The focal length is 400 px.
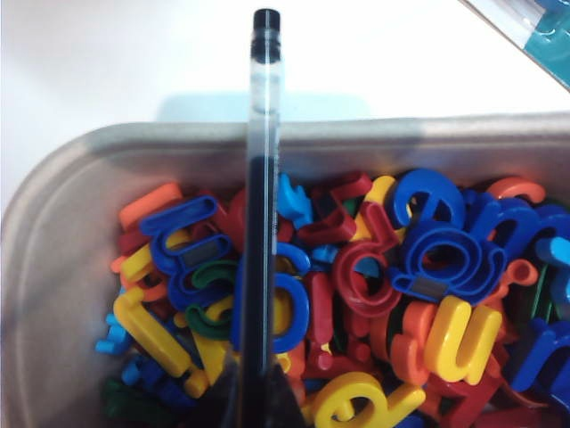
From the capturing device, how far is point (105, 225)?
131 millimetres

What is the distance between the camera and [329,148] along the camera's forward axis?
108 millimetres

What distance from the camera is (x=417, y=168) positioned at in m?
0.120

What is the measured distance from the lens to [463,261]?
116mm

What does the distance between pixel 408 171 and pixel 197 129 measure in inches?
2.45

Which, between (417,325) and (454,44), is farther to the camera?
(454,44)

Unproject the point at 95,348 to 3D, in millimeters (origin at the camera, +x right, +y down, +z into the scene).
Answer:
(-64, 44, 134)

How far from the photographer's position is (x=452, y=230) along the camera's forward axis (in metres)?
0.111

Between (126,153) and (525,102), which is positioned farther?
(525,102)

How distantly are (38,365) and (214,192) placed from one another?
70 mm

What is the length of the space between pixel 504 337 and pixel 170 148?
0.113m

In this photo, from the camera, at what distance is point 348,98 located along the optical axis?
152 millimetres

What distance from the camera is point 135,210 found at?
0.425ft

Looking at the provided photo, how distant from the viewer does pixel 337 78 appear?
0.498 feet

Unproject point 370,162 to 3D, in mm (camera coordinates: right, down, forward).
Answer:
(23, -14, 117)

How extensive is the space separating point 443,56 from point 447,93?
0.014 meters
